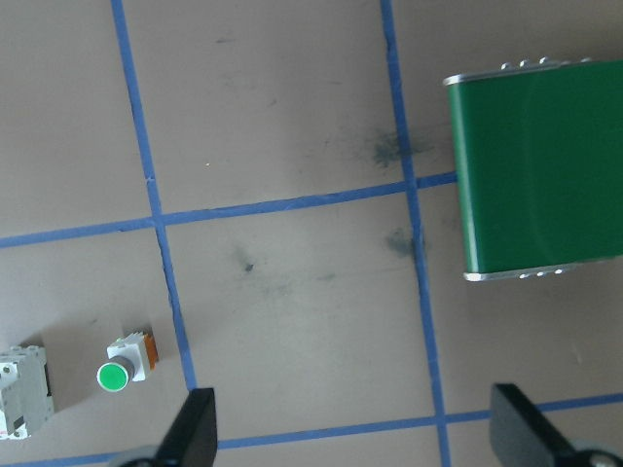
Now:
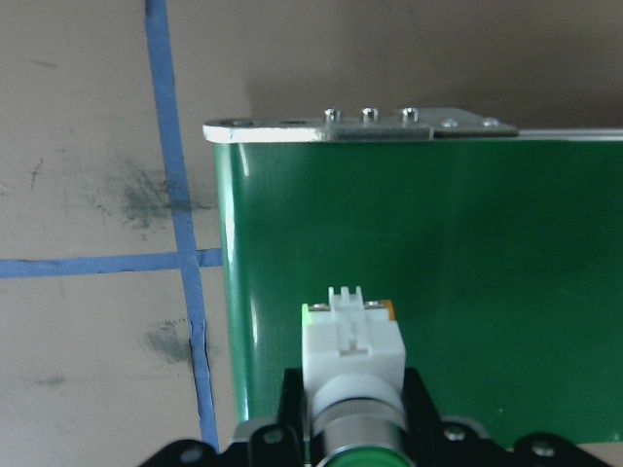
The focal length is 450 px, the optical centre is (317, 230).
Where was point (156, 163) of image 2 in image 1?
[392, 129]
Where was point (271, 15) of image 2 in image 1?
[450, 41]
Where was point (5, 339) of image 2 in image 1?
[302, 249]
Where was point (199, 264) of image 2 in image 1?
[416, 187]
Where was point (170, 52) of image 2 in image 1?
[399, 67]
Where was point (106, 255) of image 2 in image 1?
[363, 187]
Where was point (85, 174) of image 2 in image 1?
[353, 139]
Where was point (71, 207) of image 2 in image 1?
[345, 160]
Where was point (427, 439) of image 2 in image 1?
on the gripper
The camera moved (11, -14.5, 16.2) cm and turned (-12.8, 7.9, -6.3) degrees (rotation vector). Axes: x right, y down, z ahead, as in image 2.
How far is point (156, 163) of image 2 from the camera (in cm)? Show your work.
Same point in image 1: (392, 129)
Lens distortion: small
Corrected for the turn = (392, 129) rotated by (12.8, -7.9, 6.3) degrees = (349, 25)
Parallax in x = 349 - 156 = 193 px
Pixels from centre = 349 - 317 = 32 px
Depth = (focal length · move right - pixels from centre · move ahead) / parallax = (450 · 11 - 32 · 16.2) / 193 = (4950 - 518.4) / 193 = 4431.6 / 193 = 23.0 cm
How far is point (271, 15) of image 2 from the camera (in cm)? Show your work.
Same point in image 1: (450, 41)
Lens distortion: small
Corrected for the turn = (450, 41) rotated by (12.8, -7.9, 6.3) degrees = (424, -67)
Parallax in x = 424 - 271 = 153 px
Pixels from centre = 424 - 317 = 107 px
Depth = (focal length · move right - pixels from centre · move ahead) / parallax = (450 · 11 - 107 · 16.2) / 153 = (4950 - 1733.4) / 153 = 3216.6 / 153 = 21.0 cm
